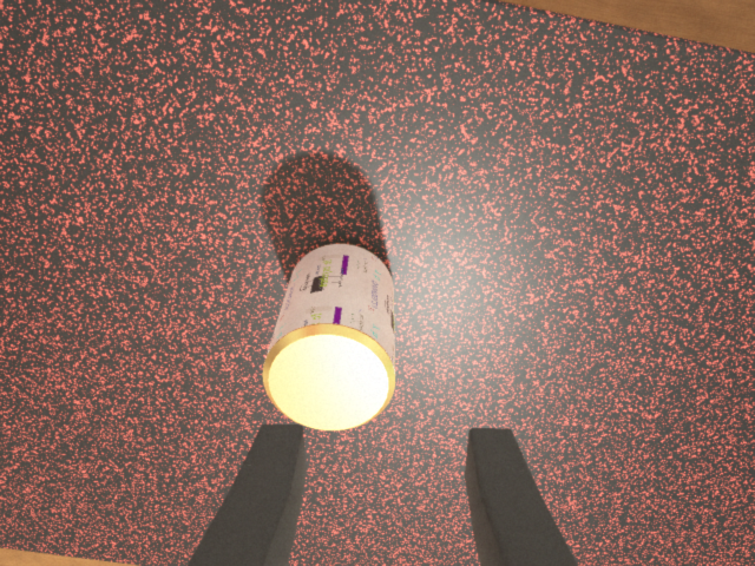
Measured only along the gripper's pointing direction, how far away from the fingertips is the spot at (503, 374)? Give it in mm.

289

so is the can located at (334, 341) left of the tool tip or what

yes

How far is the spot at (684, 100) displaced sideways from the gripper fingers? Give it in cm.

right by 18

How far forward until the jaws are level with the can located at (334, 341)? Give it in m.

0.17

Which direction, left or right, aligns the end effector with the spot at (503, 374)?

right

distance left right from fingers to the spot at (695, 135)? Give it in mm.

right by 190

